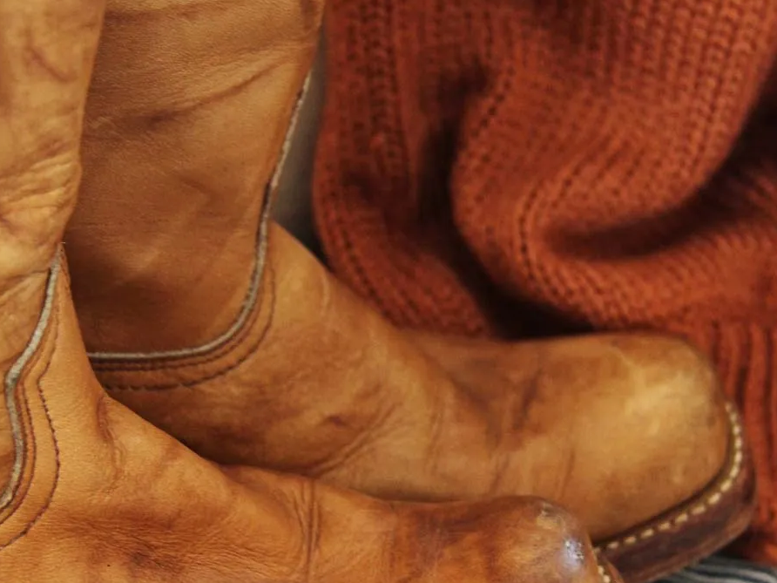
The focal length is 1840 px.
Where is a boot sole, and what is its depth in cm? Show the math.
Position in the image: (691, 522)
Edges: (623, 579), (752, 467)
Size in pixels = √((752 - 623)² + (579 - 467)²) = 171 px
True size ≈ 5.5 cm
Depth = focal length · true size / size in pixels = 1840 · 5.5 / 171 = 59.2 cm
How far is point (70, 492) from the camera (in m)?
0.487
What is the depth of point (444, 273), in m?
0.678
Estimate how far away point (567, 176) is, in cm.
64.9
